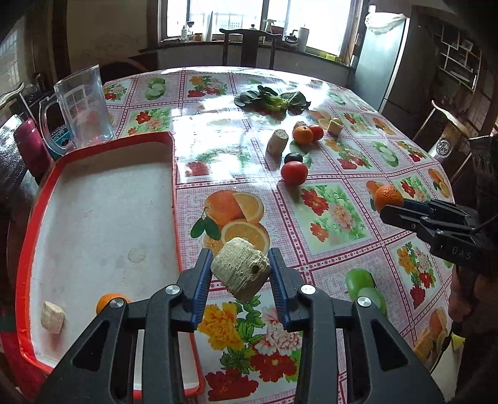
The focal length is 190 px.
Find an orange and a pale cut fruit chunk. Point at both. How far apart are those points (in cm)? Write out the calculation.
Orange: pixel (255, 233), depth ≈ 19.4 cm
Pale cut fruit chunk: pixel (241, 267), depth ≈ 9.7 cm
Offset in the image plane ≈ 1.5 cm
Depth offset = 19.4 - 9.7 = 9.7 cm
Total distance = √(offset in the image plane² + depth offset²) = √(1.5² + 9.7²) = 9.8 cm
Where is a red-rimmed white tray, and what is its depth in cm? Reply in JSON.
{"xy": [101, 233], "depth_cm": 17.1}
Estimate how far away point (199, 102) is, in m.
0.363
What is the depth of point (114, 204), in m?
0.196
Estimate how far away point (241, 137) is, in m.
0.302
